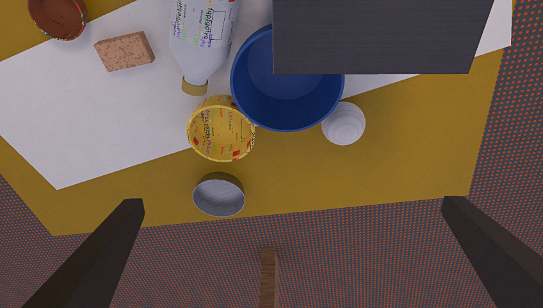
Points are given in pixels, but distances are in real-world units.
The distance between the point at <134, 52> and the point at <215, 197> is 26.3 cm.
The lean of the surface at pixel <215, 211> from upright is 10°.
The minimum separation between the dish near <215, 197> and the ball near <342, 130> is 16.1 cm.
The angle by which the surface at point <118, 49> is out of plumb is 90°.
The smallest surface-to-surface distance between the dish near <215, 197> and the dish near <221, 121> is 4.8 cm.
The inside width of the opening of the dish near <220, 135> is 8.3 cm.
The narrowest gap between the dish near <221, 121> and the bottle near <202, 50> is 1.7 cm.
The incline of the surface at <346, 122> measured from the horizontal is 36°.
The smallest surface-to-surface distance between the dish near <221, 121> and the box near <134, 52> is 7.5 cm.
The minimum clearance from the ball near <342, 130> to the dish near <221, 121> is 8.7 cm.
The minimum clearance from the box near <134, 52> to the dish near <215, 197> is 19.0 cm.
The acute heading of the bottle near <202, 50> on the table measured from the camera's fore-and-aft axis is 13°.
